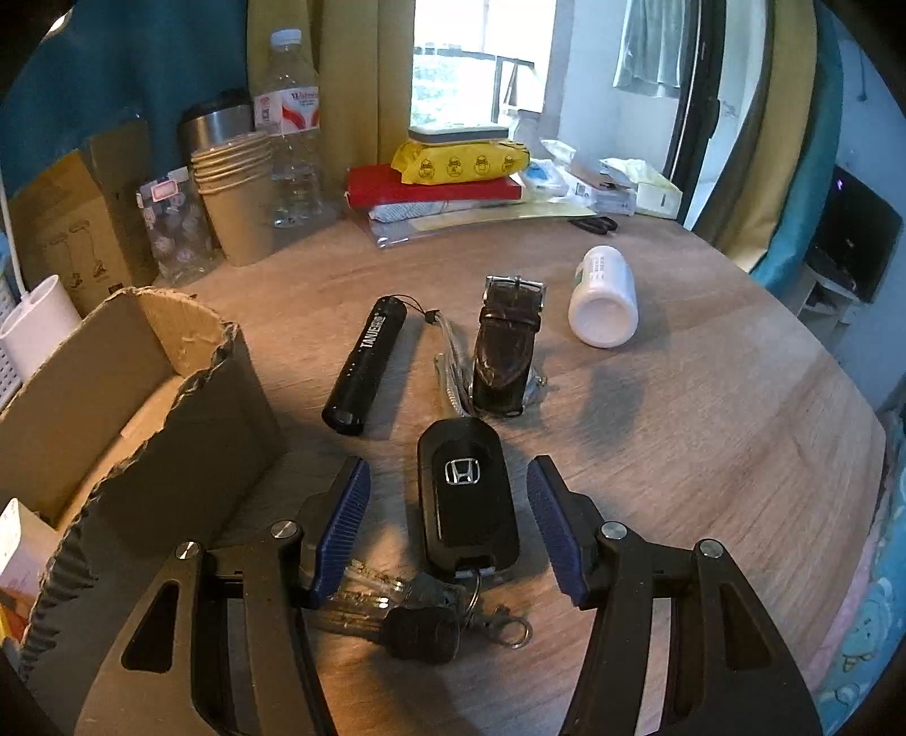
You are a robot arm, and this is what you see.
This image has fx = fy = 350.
### If the picture were rotated 90 degrees to the right, would the white bottle seen at (603, 306) sit below or above the black flashlight?
below

### If detections are sorted by top-left-origin y in descending order, which comes first, the black flashlight or the black car key fob?
the black car key fob

### Advising a photographer using on-camera flash on two matching objects: which risks being underexposed, the white bottle seen at (603, 306) or the black car key fob?
the white bottle

### If each object's y is its pixel distance from the top edge of the image, which is nearer zero, the black car key fob or the brown leather watch?
the brown leather watch

